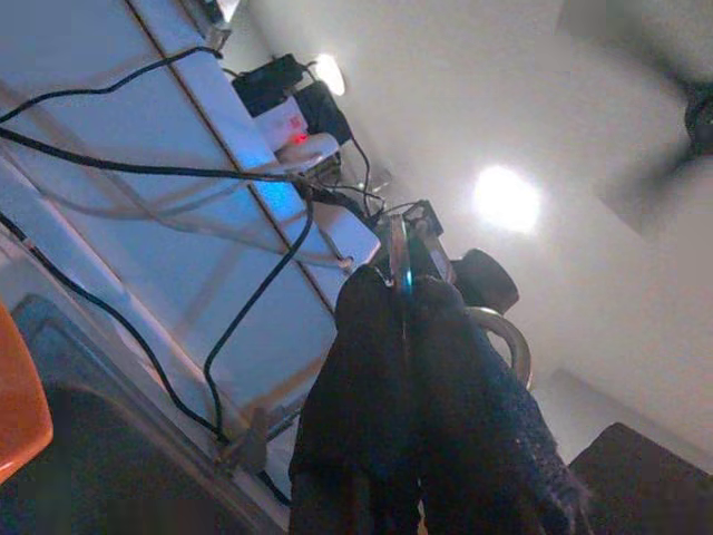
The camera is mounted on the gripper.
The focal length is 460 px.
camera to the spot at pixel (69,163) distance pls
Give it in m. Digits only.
0.404
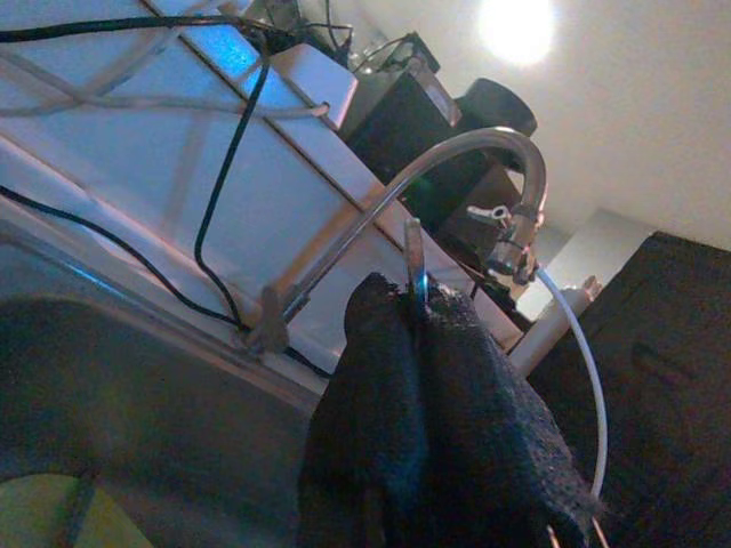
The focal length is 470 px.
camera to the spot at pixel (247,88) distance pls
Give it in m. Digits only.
0.426
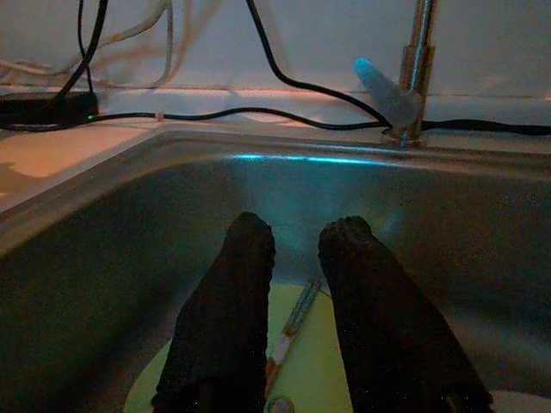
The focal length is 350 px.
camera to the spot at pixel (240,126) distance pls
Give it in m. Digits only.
0.409
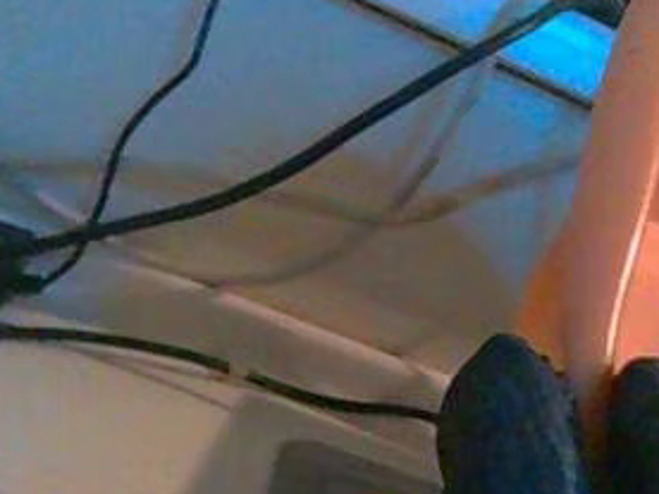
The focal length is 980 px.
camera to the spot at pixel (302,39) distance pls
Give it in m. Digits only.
0.482
